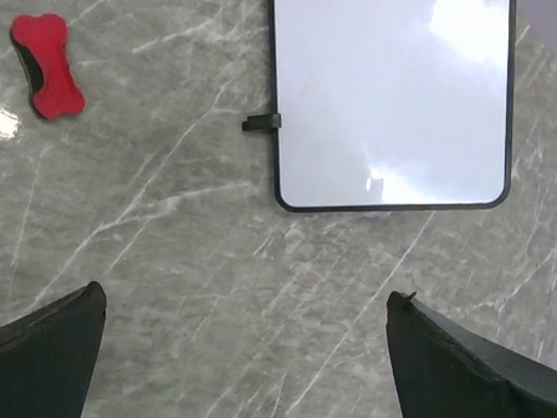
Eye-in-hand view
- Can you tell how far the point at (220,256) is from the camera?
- 46.2 cm.
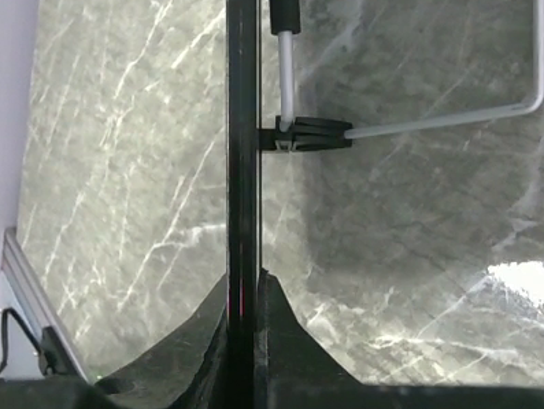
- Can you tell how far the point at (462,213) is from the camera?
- 24.6 cm.
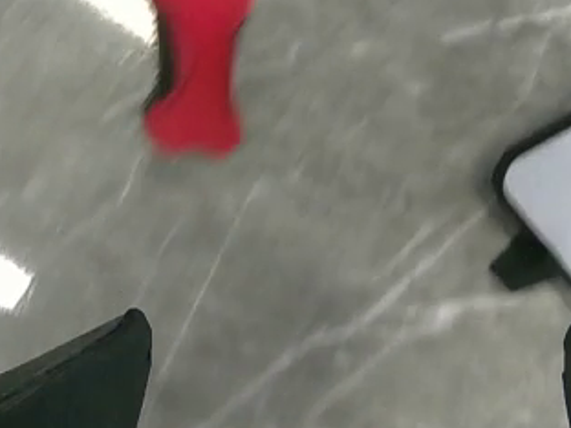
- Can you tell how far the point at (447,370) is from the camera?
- 34.9 cm.
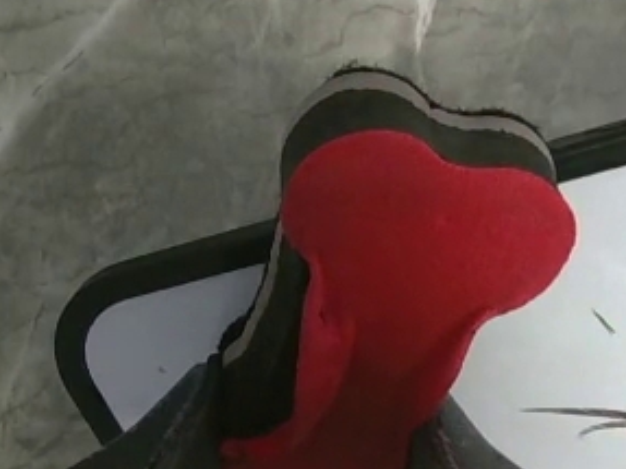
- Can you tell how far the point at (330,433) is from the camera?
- 12.5 cm.
